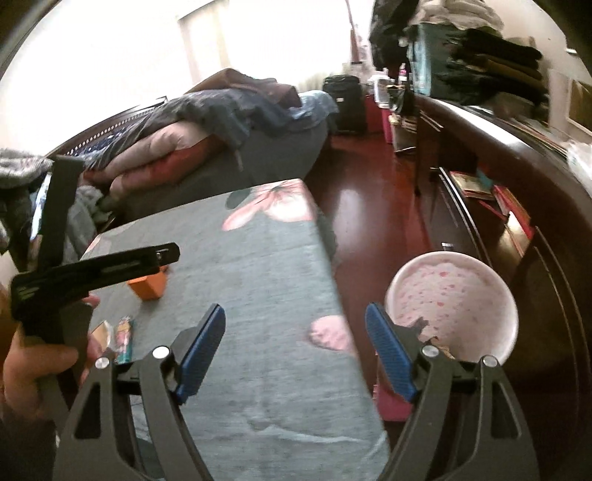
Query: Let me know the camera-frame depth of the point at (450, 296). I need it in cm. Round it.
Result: 36
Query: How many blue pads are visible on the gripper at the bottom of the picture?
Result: There are two blue pads visible on the gripper.
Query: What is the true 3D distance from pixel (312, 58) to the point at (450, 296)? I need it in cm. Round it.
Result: 304
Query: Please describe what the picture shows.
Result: The picture shows a cluttered bedroom with a cloth-covered table in the foreground, a bed piled with bedding behind it, dark wooden furniture along the right side, and a gripper at the bottom edge.
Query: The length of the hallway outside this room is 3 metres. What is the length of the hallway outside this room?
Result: The length of the hallway is 3 metres.
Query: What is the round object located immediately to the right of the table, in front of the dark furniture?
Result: It is a bin with a pink and white interior.
